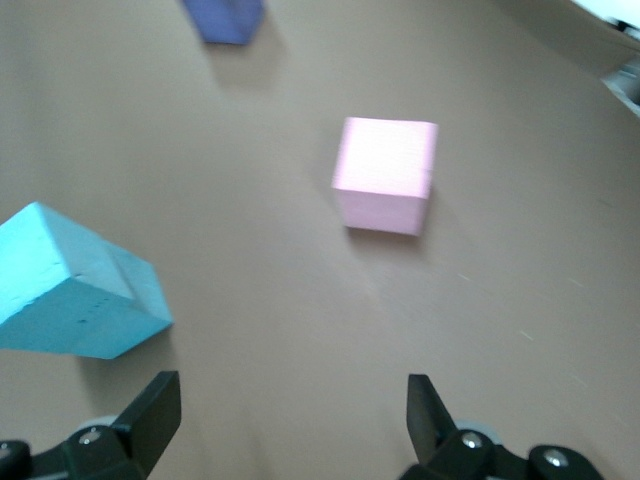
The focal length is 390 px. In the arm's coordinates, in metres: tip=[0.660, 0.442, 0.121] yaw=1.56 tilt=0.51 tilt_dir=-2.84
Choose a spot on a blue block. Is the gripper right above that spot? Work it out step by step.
Blue block: pixel (78, 295)
Spot straight below the gripper: (337, 386)
Error right in the image ≈ -0.143 m
Error up in the image ≈ 0.051 m
Image right, in the arm's axes = (cos(yaw), sin(yaw)) = (cos(1.56), sin(1.56)) = (0.011, 1.000)
Image up, in the arm's axes = (-sin(yaw), cos(yaw)) = (-1.000, 0.011)
Move = error right * image right + error up * image up = -0.143 * (0.011, 1.000) + 0.051 * (-1.000, 0.011) = (-0.053, -0.142) m
New position = tip + move = (0.660, 0.442) + (-0.053, -0.142) = (0.607, 0.300) m
Length of the move = sqrt((-0.053)^2 + (-0.142)^2) = 0.152 m
Lined up (within 0.02 m)? 0.152 >= 0.02, so no
